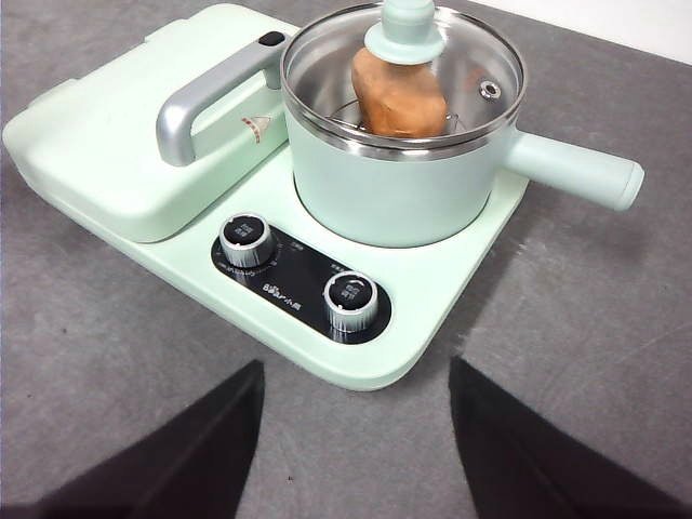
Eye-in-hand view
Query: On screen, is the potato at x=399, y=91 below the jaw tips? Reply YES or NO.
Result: NO
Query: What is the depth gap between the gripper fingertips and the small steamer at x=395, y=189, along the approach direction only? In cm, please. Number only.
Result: 18.7
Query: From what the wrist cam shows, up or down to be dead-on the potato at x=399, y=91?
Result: up
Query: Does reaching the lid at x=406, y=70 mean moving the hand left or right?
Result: right
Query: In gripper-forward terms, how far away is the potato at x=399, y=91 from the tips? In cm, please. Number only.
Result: 23.2
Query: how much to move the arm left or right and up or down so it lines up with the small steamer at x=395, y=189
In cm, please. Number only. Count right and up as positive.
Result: (+2.4, +0.4)
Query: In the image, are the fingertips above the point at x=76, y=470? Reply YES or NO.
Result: YES
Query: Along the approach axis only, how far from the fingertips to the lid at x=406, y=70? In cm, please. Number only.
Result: 22.9
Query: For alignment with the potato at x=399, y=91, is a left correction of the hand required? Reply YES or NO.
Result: NO
